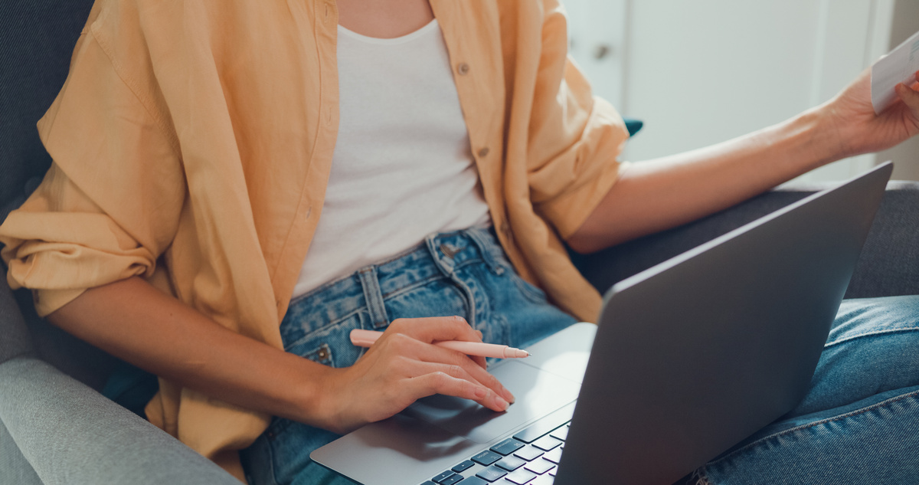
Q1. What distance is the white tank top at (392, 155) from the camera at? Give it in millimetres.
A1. 774 millimetres.

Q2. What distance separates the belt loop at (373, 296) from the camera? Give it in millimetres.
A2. Roughly 745 millimetres from the viewpoint.

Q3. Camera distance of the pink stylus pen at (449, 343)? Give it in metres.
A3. The camera is 0.660 metres from the pink stylus pen at (449, 343).

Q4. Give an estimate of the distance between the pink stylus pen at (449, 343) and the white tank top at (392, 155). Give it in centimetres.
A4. I'd say 19.8 centimetres.

